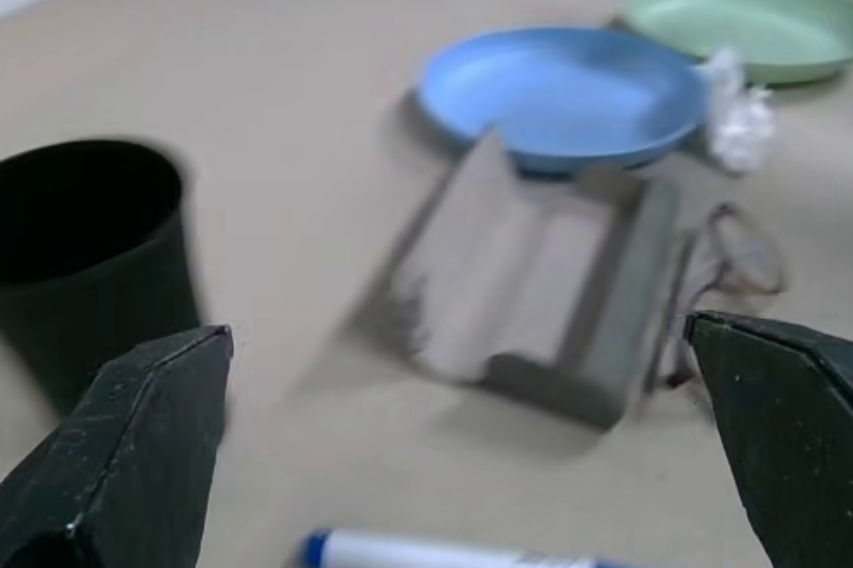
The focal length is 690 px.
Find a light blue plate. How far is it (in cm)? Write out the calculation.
Pixel: (577, 97)
Edge pixels: (421, 101), (705, 101)
Apparent size = 705 − 421 = 284 px
Actual size ≈ 17.5 cm
Depth = focal length × actual size / apparent size = 690 × 17.5 / 284 = 42.5 cm
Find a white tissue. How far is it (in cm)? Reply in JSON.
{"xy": [739, 134], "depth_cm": 39.7}
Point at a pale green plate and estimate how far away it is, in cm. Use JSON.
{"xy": [796, 30], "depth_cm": 53.7}
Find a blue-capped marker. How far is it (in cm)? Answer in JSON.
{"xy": [334, 553], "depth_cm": 21.7}
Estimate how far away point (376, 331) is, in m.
0.306
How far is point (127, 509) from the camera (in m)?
0.066
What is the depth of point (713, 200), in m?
0.367
